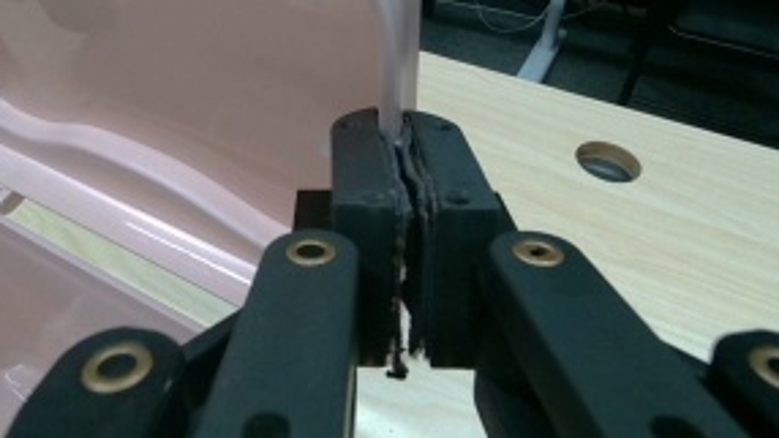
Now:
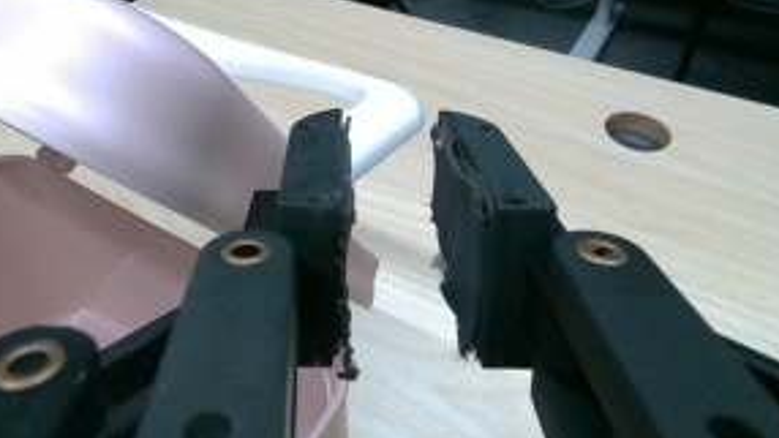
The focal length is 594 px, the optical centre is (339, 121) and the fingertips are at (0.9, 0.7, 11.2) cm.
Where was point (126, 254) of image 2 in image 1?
[69, 302]
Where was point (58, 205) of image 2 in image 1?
out of view
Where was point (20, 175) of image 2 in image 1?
out of view
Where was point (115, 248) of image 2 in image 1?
[56, 297]
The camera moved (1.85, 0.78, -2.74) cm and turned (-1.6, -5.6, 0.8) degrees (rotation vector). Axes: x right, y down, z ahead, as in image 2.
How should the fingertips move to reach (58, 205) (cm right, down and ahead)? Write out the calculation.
Same point in image 1: out of view, so can't triangulate
Depth ≈ 29.1 cm
Right of the camera = (x - centre x) * depth / focal length = (58 - 339) * 29.1 / 594 = -13.8 cm
Down from the camera = (y - centre y) * depth / focal length = (205 - 121) * 29.1 / 594 = 4.1 cm
Offset = (right, down, depth) - fingertips = (-13.8, 4.1, 29.1) - (0.9, 0.7, 11.2) = (-14.7, 3.4, 17.9) cm
Between the fingers? no
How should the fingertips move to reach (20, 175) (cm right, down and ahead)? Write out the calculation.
Same point in image 1: out of view, so can't triangulate
Depth ≈ 29.1 cm
Right of the camera = (x - centre x) * depth / focal length = (20 - 339) * 29.1 / 594 = -15.6 cm
Down from the camera = (y - centre y) * depth / focal length = (175 - 121) * 29.1 / 594 = 2.6 cm
Offset = (right, down, depth) - fingertips = (-15.6, 2.6, 29.1) - (0.9, 0.7, 11.2) = (-16.5, 1.9, 17.9) cm
Between the fingers? no
